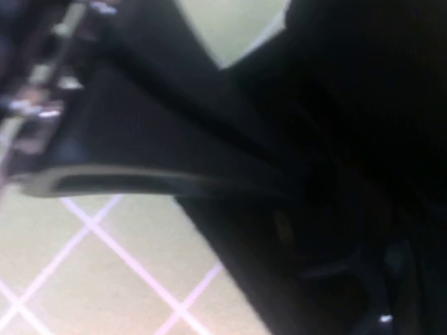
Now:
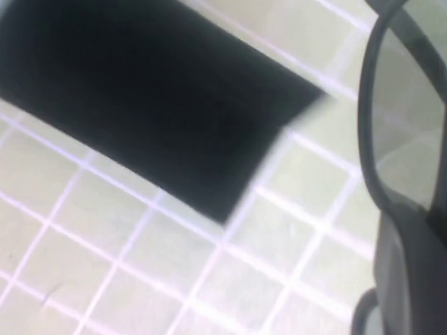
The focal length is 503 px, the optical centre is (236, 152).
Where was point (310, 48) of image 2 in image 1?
out of view
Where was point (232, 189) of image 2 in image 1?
out of view
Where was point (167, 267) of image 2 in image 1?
out of view
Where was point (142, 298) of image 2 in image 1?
out of view
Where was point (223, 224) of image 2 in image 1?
out of view
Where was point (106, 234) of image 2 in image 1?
out of view
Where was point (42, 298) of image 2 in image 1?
out of view
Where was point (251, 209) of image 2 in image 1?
out of view
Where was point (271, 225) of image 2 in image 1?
out of view
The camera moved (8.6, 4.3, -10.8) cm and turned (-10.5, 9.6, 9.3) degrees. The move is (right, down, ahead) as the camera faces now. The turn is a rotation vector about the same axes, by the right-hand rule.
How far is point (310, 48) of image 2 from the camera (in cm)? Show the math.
Same point in image 1: out of view, so can't triangulate
Depth ≈ 30.1 cm
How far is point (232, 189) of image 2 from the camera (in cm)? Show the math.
Same point in image 1: out of view, so can't triangulate
Depth ≈ 30.0 cm
